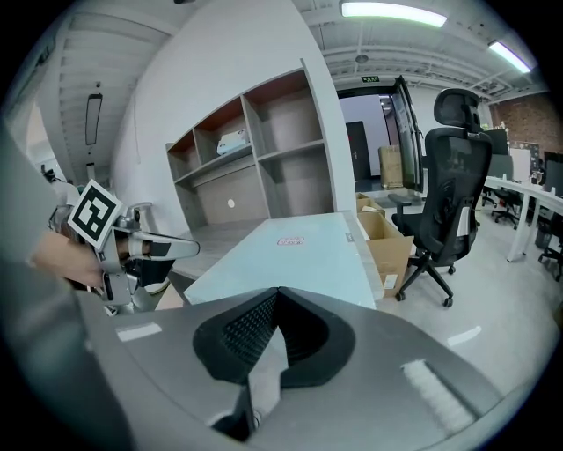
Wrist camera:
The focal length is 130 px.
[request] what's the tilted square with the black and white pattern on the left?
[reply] It's a fiducial marker, like an ArUco tag, mounted on a handheld device.
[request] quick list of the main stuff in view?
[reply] Shelving unit, office chairs, cardboard boxes, desks, ceiling lights, square marker, gripper
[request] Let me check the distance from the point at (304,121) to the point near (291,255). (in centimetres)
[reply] 52.7 centimetres
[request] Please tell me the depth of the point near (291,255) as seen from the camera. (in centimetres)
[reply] 20.9 centimetres
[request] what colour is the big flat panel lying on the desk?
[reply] Pale blue
